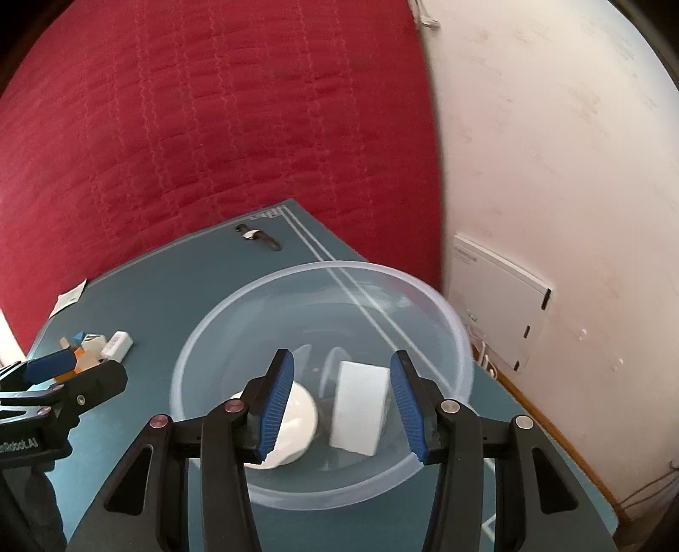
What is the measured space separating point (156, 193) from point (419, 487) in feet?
2.343

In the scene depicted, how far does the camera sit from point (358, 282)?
0.882 ft

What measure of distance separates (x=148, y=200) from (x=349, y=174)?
1.745 ft

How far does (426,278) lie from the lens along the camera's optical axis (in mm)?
937

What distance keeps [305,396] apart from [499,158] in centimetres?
72.1

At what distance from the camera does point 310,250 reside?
387mm

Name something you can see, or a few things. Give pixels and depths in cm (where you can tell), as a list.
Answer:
- clear plastic bowl [322, 266]
- white charger [116, 344]
- white box [360, 408]: 14.6 cm
- wristwatch [259, 235]: 42.9 cm
- white panel [500, 297]: 70.9 cm
- pale wall [552, 148]

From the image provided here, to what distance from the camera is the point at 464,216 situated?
765mm

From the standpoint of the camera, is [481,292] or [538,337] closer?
[538,337]

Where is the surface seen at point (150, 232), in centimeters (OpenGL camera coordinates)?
(-48.1, 14.1, -52.3)

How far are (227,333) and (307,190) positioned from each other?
1.654ft

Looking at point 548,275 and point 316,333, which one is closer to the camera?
point 316,333

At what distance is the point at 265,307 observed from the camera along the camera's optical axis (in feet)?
0.859

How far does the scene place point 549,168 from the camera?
16.30 inches

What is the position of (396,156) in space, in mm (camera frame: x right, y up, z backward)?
(160, 381, -679)

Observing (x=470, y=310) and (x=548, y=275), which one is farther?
(x=470, y=310)

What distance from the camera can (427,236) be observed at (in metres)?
0.854

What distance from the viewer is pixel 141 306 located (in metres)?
0.332
